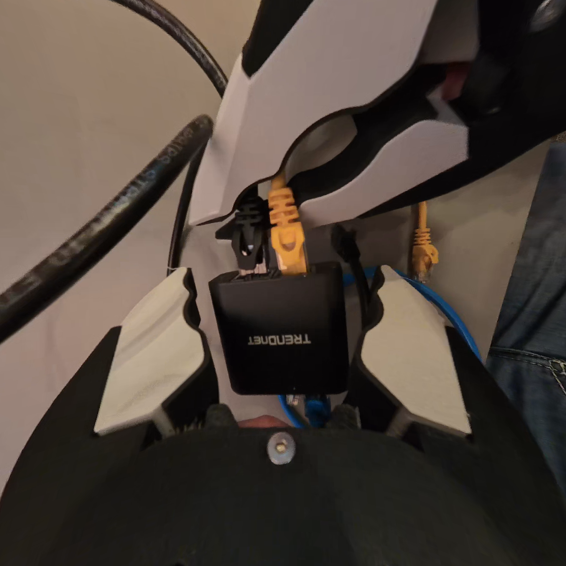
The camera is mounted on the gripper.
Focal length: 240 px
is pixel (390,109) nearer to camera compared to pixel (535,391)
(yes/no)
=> Yes
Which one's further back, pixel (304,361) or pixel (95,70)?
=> Pixel (95,70) is further away.
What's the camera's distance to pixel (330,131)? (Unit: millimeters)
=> About 167 millimetres.
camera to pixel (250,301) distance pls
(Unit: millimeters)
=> About 91 millimetres.
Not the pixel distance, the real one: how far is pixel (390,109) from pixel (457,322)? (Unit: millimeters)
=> roughly 166 millimetres
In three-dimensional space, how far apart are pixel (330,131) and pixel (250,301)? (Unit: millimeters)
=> ~145 millimetres
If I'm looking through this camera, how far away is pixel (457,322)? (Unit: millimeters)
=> It's 180 millimetres away.
